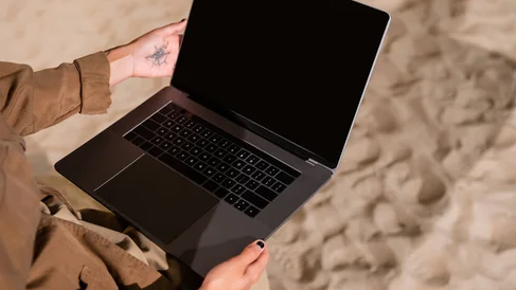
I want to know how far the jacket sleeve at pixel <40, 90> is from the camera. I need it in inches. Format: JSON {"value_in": 58.6}
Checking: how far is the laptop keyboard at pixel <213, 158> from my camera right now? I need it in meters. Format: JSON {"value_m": 1.552}
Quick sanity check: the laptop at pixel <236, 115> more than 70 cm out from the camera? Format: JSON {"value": true}
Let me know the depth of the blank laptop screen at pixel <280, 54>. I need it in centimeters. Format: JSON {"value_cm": 153.8}
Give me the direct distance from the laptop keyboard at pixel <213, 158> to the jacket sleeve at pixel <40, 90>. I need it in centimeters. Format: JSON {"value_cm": 31.2}
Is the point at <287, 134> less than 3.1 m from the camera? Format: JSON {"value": true}
